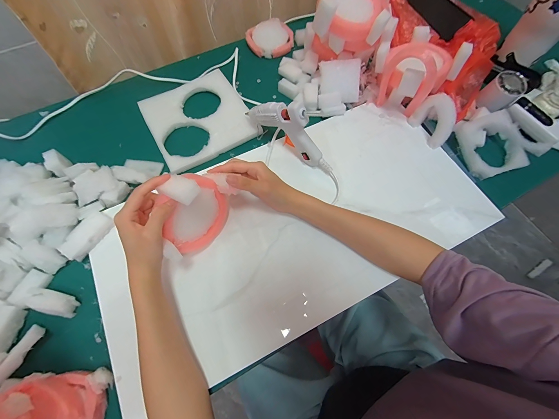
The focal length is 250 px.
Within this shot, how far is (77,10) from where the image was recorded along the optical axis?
1.645 ft

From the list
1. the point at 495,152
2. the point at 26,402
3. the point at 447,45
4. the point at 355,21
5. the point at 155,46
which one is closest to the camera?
the point at 26,402

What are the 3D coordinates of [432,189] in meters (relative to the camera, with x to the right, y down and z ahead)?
(0.257, -0.034, 0.418)

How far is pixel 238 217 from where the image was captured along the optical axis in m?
0.395

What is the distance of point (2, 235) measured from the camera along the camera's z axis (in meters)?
0.369

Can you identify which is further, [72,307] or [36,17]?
[36,17]

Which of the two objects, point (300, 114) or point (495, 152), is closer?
point (300, 114)

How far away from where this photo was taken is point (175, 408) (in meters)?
0.261

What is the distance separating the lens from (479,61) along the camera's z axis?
1.451ft

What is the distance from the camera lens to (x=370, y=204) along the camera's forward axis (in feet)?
1.327

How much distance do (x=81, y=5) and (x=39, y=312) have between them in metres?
0.574

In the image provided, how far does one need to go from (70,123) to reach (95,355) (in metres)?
0.407

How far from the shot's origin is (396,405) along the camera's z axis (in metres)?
0.304

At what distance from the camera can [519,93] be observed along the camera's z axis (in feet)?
1.442

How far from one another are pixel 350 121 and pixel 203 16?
46.3cm

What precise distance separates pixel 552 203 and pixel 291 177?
4.261ft

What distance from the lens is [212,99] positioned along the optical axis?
0.489 metres

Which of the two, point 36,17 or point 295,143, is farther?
point 36,17

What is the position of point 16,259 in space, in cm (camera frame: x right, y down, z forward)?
(-36.7, 6.9, 35.4)

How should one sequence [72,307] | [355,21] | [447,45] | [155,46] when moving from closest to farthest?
[72,307], [355,21], [447,45], [155,46]

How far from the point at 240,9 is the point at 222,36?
0.079 metres

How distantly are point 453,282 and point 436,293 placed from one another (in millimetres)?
28

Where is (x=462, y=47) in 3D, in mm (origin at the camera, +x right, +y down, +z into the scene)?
(289, -255, 390)
